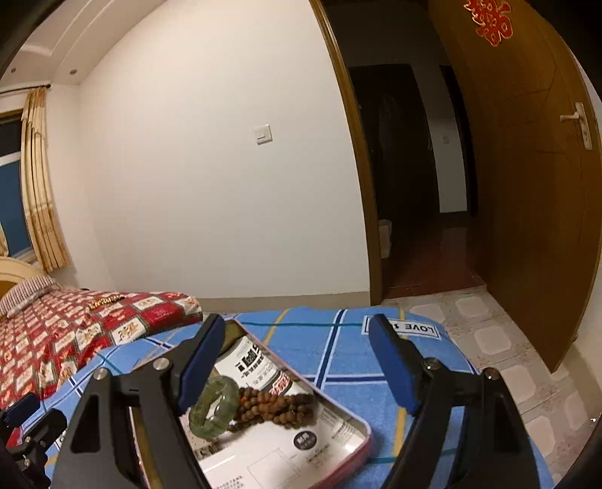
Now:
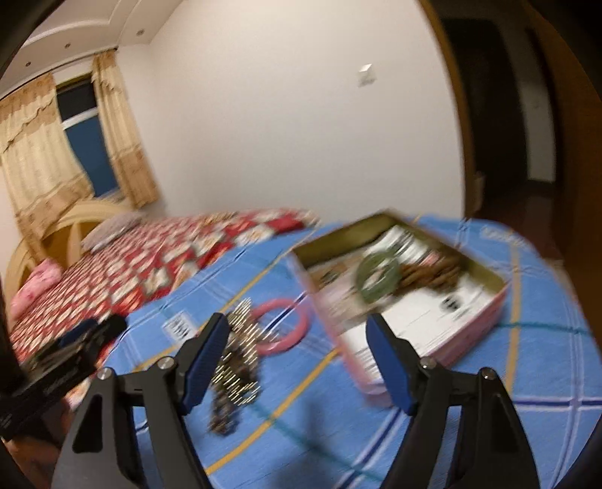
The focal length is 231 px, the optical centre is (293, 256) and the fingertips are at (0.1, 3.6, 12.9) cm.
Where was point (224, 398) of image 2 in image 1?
out of view
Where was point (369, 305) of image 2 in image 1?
[209, 440]
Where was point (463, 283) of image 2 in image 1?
[318, 416]
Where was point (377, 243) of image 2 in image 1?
[229, 355]
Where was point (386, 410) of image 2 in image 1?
out of view
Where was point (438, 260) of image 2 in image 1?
[286, 389]
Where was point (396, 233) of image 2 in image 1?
[248, 344]
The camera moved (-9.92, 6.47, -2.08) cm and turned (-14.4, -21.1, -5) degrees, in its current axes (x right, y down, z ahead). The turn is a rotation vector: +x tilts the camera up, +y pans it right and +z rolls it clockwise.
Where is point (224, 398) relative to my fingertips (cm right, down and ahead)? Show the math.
In image 1: out of view, so can't triangulate
Depth by eye: about 15.9 cm
Right of the camera: about -5.7 cm
Down from the camera: about 11.8 cm
Offset = (right, down, depth) - fingertips = (-5.7, 11.8, 15.9) - (0.1, 3.6, 12.9) = (-5.8, 8.2, 3.0) cm
Would the fingertips close on that exact spot? no
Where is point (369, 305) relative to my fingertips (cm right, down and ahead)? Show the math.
In image 1: (209, 440)
Lens distortion: too large to triangulate
Depth by eye: about 22.1 cm
Right of the camera: about 7.7 cm
Down from the camera: about 4.9 cm
Offset = (right, down, depth) - fingertips = (7.7, 4.9, 22.1) - (0.1, 3.6, 12.9) = (7.6, 1.3, 9.2) cm
Would the fingertips close on that exact spot? no
